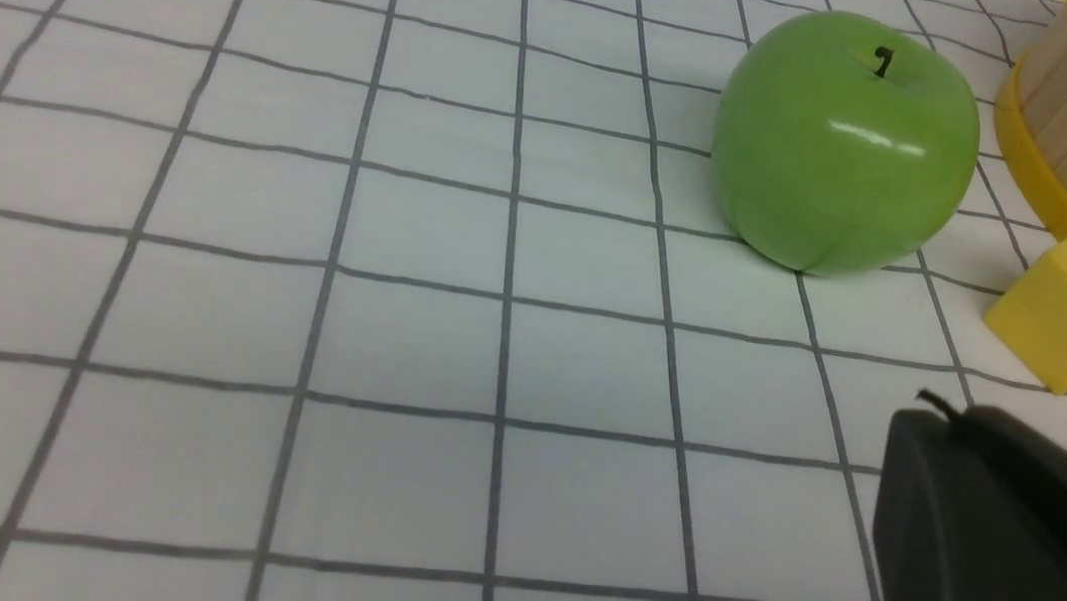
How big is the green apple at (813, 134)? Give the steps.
Real span ≈ 7.4 cm
Edge pixels: (724, 90), (956, 206)
Apparent span = √((956 - 724)² + (206 - 90)²) = 259 px
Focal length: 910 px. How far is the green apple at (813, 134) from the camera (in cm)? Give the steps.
Distance = focal length × real span / apparent span = 910 × 7.4 / 259 = 26.0 cm
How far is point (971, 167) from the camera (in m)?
0.264
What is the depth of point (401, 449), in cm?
21.0
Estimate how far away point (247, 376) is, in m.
0.210
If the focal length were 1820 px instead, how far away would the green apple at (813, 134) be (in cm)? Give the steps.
Distance = focal length × real span / apparent span = 1820 × 7.4 / 259 = 52.0 cm
